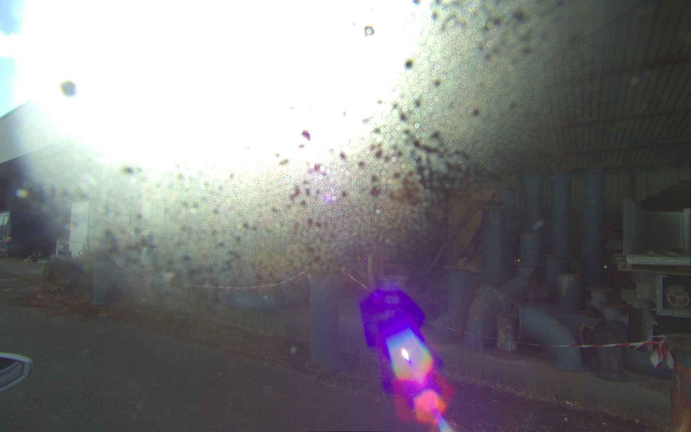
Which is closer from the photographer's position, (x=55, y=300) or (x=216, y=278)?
(x=216, y=278)

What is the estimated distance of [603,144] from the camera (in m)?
12.2

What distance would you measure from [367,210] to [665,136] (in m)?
13.4

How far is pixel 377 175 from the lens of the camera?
18469 mm

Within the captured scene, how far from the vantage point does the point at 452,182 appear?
18.3 meters

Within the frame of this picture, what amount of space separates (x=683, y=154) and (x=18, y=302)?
19615 millimetres

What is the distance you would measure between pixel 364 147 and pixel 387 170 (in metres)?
3.16

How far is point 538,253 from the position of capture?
614cm

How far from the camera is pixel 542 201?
657 cm

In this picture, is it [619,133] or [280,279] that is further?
[619,133]

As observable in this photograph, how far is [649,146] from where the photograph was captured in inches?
461

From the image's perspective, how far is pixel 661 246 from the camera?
18.1 feet

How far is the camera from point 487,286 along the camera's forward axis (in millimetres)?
5570

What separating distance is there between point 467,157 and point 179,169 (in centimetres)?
1558

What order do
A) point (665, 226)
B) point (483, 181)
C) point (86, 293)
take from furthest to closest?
point (483, 181) → point (86, 293) → point (665, 226)

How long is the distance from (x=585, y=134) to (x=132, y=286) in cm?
1383

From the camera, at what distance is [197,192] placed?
11.7 meters

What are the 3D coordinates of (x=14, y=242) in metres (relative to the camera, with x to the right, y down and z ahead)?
(-15.54, 0.87, 16.56)

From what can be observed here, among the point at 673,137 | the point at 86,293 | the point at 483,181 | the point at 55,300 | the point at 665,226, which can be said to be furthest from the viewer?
the point at 483,181

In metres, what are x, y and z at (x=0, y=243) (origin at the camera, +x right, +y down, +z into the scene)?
(-16.80, 1.00, 17.20)

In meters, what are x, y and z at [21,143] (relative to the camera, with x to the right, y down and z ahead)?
(-11.36, -2.67, 12.39)

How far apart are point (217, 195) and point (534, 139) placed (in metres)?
11.1

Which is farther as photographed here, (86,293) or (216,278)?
(86,293)
